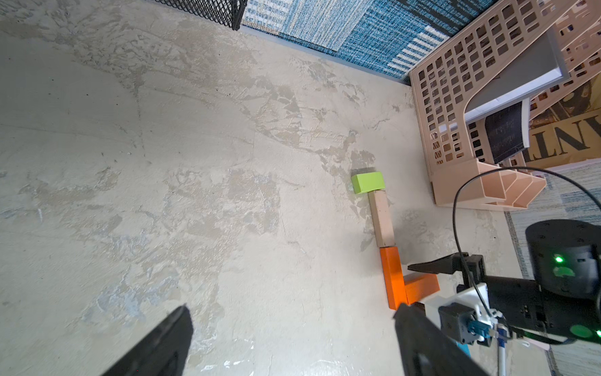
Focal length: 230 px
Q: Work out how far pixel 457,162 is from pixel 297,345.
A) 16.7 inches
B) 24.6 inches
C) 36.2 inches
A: A
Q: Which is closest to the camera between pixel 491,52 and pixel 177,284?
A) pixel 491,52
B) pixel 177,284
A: B
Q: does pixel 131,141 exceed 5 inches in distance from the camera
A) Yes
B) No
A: A
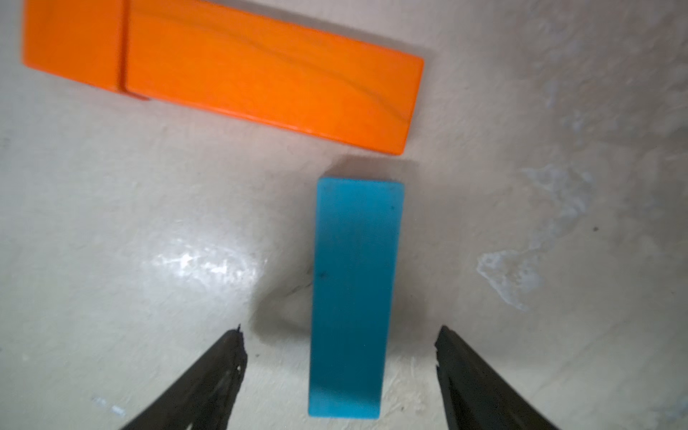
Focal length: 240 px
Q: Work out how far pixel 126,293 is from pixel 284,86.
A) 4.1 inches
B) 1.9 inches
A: A
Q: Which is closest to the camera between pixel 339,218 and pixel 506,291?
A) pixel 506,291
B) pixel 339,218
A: B
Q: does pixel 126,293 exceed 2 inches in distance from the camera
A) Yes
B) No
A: A
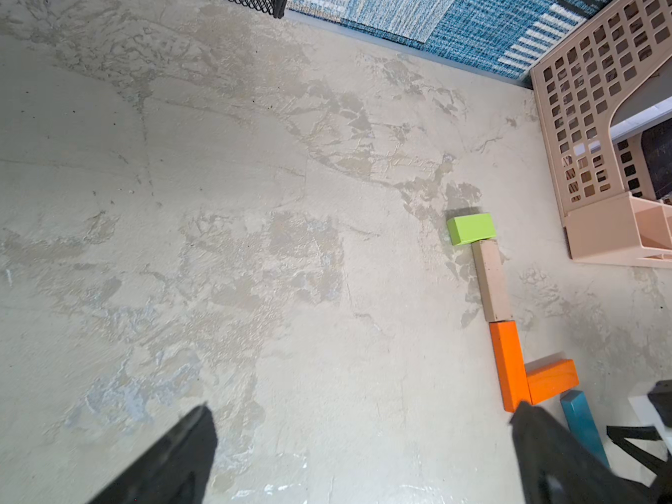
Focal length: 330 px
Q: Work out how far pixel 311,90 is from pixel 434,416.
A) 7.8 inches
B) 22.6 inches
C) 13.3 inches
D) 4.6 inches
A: C
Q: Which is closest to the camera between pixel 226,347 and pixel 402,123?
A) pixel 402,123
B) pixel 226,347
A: B
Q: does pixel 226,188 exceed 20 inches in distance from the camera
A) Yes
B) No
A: B
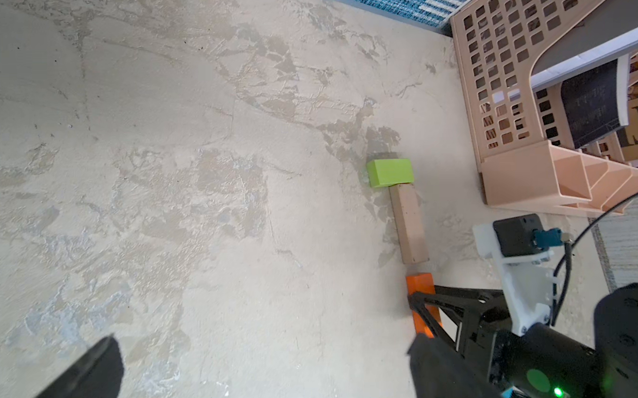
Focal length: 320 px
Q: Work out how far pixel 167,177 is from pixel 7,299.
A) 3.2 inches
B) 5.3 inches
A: B
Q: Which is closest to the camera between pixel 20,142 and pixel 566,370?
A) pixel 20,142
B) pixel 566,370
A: A
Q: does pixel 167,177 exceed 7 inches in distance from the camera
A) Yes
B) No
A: A
